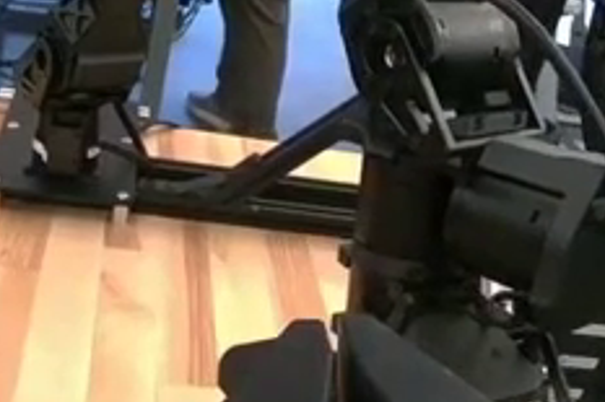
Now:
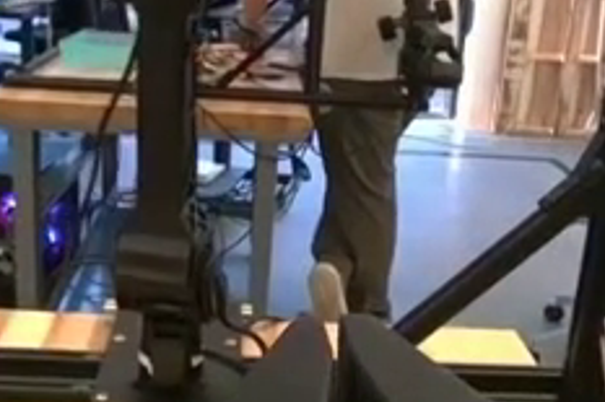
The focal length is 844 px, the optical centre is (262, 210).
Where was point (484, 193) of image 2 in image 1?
hidden
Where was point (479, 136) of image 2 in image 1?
out of view
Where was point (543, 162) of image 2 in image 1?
hidden
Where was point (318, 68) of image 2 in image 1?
out of view
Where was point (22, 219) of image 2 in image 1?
out of view
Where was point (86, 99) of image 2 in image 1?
out of view
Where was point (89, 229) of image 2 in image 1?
out of view
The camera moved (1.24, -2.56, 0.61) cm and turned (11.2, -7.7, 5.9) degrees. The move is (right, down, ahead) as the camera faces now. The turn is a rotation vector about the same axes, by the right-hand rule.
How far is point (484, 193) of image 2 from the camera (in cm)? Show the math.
Same point in image 1: hidden, so can't triangulate
Depth: about 409.6 cm
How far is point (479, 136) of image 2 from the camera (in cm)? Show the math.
Same point in image 1: out of view, so can't triangulate
Depth: about 500.6 cm
